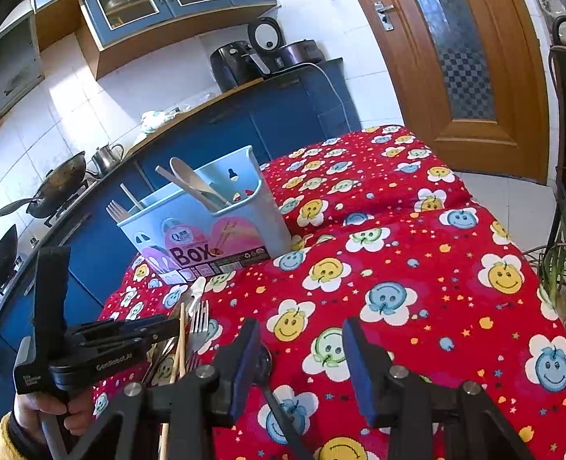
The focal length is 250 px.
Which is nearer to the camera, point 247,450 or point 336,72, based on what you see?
point 247,450

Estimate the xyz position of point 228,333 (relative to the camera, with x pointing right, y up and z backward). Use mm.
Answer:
(-48, -87, -200)

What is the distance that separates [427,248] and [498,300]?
0.07m

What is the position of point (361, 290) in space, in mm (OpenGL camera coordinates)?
(57, -44, -174)

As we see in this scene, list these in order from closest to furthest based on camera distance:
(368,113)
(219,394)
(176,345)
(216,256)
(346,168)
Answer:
(219,394)
(176,345)
(216,256)
(346,168)
(368,113)

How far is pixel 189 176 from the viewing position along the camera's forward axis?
26.2 centimetres

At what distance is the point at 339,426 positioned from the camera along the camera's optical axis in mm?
102

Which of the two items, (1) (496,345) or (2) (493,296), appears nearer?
(1) (496,345)

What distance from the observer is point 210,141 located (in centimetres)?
85.0

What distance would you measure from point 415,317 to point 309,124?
118.5 cm

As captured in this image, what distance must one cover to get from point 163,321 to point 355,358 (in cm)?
19.7

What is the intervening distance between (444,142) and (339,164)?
1158mm

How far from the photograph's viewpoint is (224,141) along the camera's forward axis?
88.8cm

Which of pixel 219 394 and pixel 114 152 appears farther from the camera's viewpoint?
pixel 114 152

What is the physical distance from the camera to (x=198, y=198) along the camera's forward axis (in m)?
0.23

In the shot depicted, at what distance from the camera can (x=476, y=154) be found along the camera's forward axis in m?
1.03

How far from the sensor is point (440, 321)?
4.92 inches

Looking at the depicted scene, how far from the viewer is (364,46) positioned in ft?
3.58

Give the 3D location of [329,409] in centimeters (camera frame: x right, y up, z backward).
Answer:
(2.5, -9.9, -11.3)

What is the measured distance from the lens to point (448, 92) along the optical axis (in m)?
0.95

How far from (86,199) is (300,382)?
2.549 feet

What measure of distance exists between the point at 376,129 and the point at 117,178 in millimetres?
719

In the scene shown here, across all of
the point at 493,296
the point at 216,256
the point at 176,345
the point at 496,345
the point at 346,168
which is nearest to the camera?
the point at 496,345
